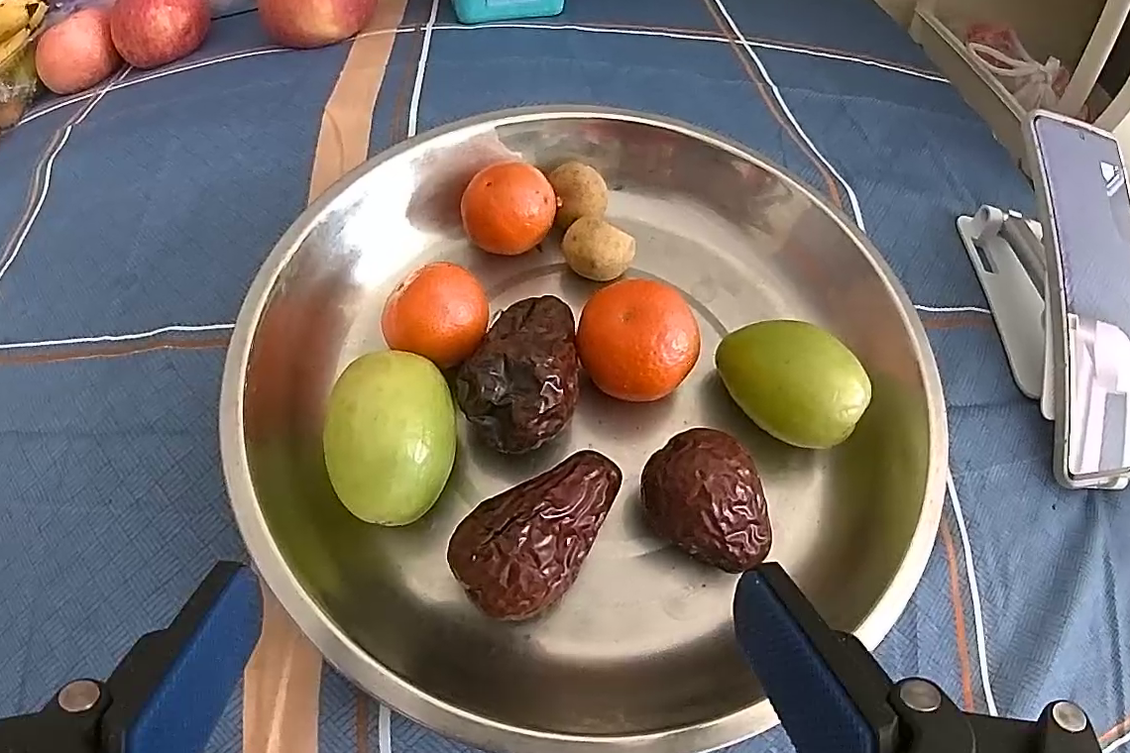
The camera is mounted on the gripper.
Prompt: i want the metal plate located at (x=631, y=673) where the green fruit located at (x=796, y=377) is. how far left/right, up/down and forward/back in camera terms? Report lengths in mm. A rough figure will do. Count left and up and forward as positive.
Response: [-53, +83, +14]

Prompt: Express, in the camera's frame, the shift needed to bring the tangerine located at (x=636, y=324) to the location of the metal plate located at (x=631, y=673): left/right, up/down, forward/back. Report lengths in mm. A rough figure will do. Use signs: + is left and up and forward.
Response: [+4, -99, -22]

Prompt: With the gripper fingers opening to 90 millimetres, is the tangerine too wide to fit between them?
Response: nope

